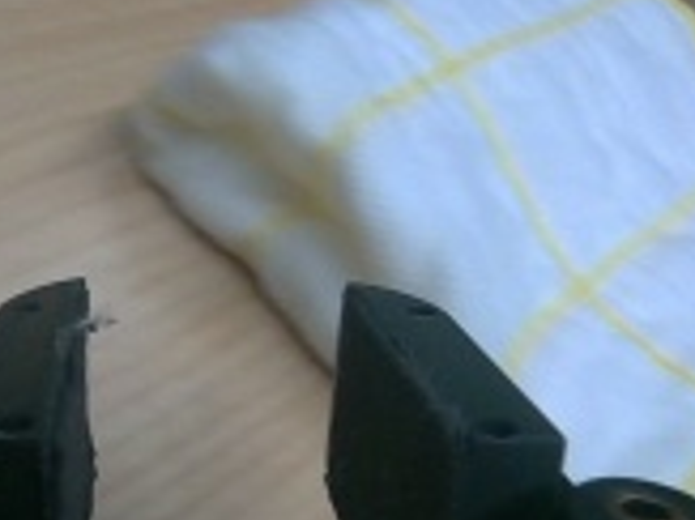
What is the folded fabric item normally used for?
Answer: Drying or wiping things
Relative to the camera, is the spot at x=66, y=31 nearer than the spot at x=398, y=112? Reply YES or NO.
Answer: NO
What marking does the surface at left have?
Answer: Wood grain streaks
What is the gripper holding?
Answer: The gripper isn't holding anything; its jaws are open.
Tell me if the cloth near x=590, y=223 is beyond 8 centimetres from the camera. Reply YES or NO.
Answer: YES
